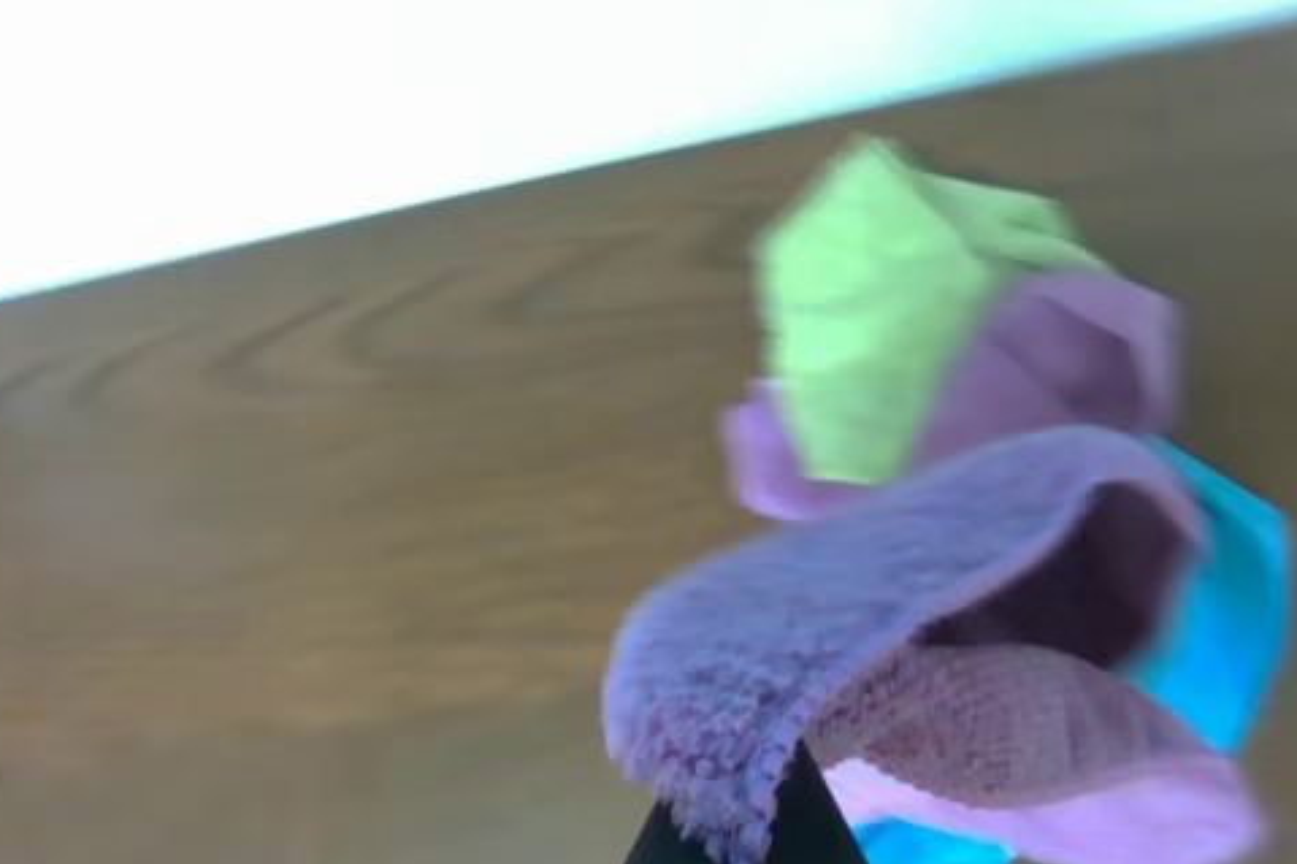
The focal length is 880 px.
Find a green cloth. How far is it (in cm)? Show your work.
Position in the image: (897, 245)
Endpoints: (779, 402), (994, 187)
Apparent span = sqrt((994 - 779)**2 + (402 - 187)**2) = 304 px
Real span ~ 17.7 cm
Depth = focal length * real span / apparent span = 880 * 17.7 / 304 = 51.2 cm
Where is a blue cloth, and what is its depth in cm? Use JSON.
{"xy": [1206, 673], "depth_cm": 39.3}
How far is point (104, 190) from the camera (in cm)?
61.3
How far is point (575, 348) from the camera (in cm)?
54.3
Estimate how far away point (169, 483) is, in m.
0.561
